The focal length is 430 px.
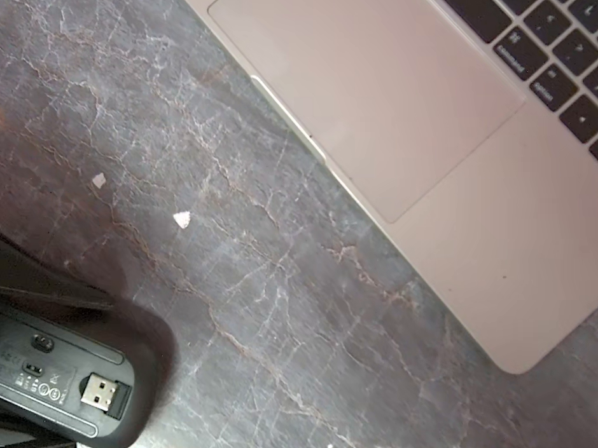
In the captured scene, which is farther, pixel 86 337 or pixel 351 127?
pixel 351 127

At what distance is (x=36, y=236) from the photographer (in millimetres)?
205

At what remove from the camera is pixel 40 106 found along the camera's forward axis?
0.710 feet

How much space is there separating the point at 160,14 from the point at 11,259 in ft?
0.486

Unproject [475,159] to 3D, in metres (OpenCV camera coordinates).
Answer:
(0.080, -0.027, 0.223)

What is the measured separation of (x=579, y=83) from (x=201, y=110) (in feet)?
0.592

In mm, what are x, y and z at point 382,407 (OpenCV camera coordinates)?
(38, 82, 207)

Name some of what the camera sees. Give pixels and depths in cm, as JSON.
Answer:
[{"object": "black mouse", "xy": [19, 354], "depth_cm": 16.8}]

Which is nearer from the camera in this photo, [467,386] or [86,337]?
[86,337]

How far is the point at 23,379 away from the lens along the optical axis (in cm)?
16.8

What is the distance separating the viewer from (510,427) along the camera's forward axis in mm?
211

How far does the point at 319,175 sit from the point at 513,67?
0.335ft

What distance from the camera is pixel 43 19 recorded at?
8.85 inches

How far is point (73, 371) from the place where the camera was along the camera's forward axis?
172 millimetres

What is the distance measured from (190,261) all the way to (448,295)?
123 millimetres

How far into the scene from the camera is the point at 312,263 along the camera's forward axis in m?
0.216

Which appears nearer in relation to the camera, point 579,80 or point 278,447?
point 278,447

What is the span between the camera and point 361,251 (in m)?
0.219
